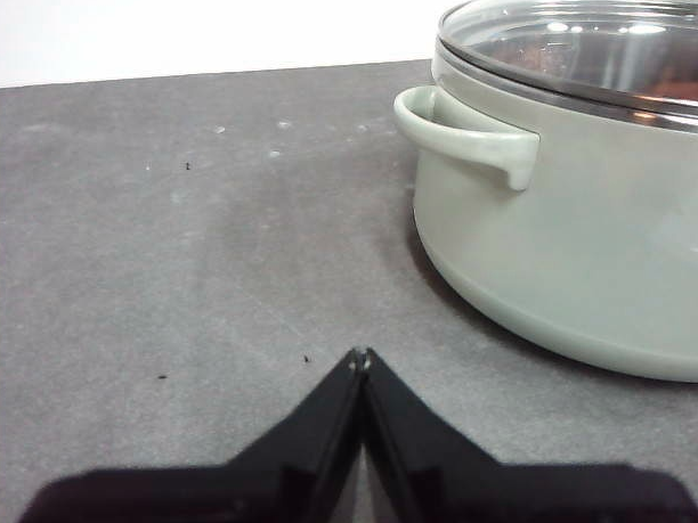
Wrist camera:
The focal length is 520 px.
Give me the range from the camera to point <559, 187>.
(A) 0.203 meters
(B) 0.418 meters
(C) 0.099 meters
-> A
Estimate the camera's range to point <38, 60>.
(A) 0.310 meters
(B) 0.640 meters
-> B
Tell me the distance from the camera to point <91, 79>.
(A) 1.330 meters
(B) 0.666 meters
(C) 0.333 meters
(D) 0.167 meters
-> B
